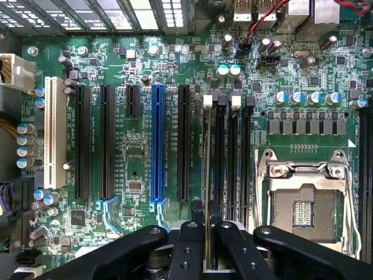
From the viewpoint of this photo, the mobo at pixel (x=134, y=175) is 0.19 metres away.
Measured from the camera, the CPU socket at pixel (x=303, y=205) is 0.18 metres away.
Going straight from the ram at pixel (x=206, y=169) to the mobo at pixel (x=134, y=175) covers 0.06 metres.
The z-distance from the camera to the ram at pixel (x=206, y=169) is 0.18 metres.
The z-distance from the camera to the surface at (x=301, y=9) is 0.15 metres.
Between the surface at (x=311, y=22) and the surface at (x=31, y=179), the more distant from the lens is the surface at (x=31, y=179).
